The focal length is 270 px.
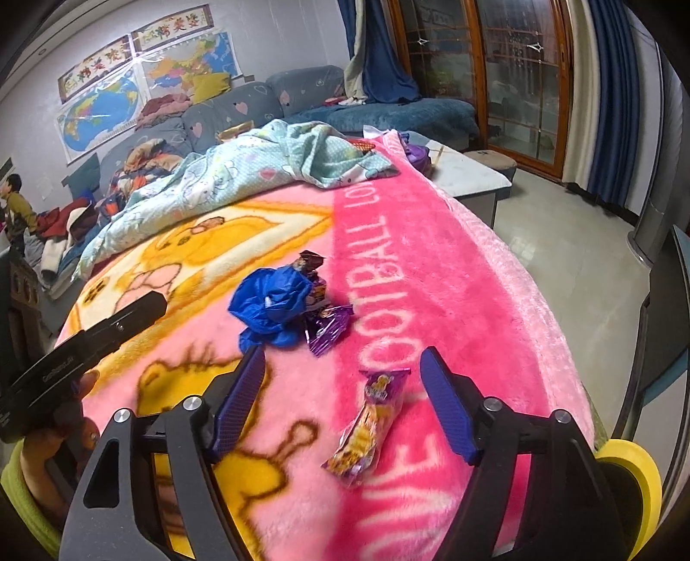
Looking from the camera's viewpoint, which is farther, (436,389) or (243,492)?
(243,492)

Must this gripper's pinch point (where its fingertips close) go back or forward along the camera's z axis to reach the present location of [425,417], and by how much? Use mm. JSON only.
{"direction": "forward", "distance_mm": 22}

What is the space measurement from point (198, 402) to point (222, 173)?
0.504m

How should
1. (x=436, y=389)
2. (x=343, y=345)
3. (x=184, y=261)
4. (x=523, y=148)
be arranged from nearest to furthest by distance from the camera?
(x=436, y=389) → (x=343, y=345) → (x=184, y=261) → (x=523, y=148)

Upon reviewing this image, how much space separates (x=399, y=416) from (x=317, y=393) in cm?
6.1

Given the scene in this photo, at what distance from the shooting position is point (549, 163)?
4.831ft

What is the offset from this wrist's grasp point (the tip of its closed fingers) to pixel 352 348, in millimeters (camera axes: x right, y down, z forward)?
(7, 14, 74)

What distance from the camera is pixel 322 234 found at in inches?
12.78

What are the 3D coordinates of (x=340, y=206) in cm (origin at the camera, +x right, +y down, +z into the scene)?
(-0.4, -10.9, 37.0)

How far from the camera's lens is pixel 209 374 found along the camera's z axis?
20.3 cm

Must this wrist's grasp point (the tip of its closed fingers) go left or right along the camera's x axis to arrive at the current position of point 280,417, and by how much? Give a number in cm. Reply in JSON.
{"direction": "left", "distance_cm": 4.6}

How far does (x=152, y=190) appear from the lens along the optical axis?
1.686 feet

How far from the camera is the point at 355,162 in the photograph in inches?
16.83

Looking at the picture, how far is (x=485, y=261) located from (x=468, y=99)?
239.6 cm

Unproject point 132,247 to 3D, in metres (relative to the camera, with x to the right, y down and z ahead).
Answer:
(-0.493, -0.082, 0.469)

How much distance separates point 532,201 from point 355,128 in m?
1.269

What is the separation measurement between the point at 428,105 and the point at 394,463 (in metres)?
1.979

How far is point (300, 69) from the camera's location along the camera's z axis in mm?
2174

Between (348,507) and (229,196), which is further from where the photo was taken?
(229,196)

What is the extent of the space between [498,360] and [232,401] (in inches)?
6.81

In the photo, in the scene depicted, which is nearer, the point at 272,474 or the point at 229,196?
the point at 272,474

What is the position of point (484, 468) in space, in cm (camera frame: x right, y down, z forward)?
(3.7, 4.8, 4.9)

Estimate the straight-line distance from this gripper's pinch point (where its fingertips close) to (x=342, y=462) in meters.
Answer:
0.072

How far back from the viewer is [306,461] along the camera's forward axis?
142mm

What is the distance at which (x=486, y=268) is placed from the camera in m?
0.234

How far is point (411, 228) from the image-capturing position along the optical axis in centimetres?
30.2

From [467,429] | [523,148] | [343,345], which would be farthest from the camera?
[523,148]
